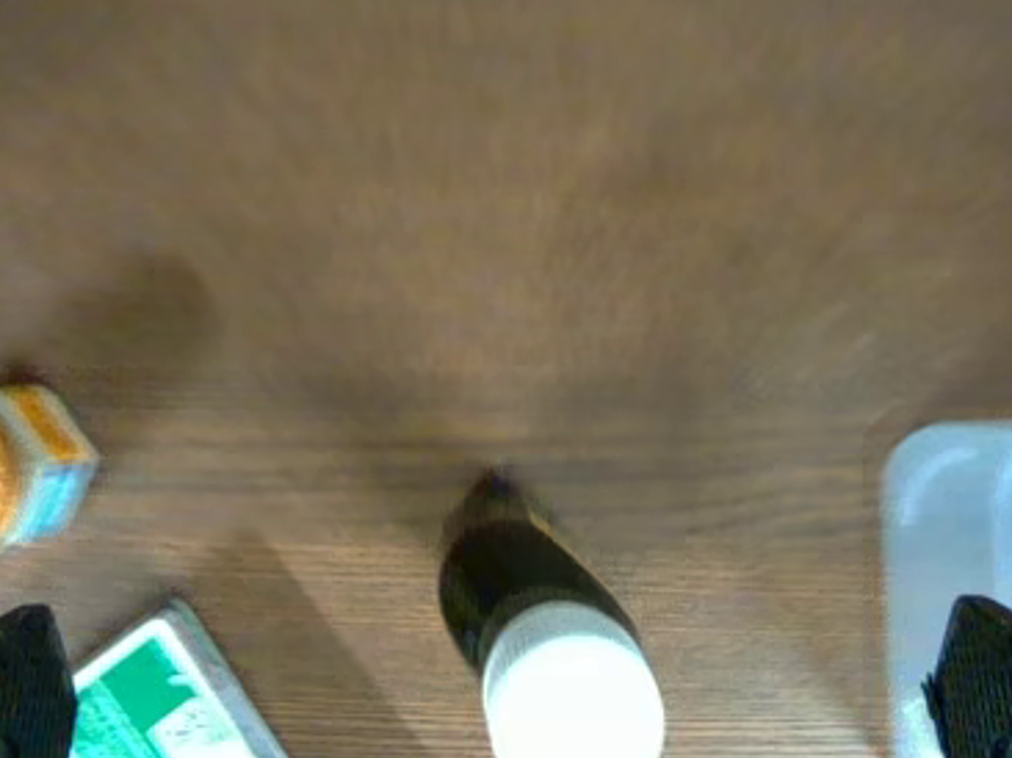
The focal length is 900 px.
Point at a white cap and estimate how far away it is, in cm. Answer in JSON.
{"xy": [573, 701], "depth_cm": 14.9}
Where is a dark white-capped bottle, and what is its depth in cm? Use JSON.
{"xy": [543, 632], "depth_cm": 15.6}
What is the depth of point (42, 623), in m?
0.09
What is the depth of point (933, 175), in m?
0.28
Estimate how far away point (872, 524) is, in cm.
27.0
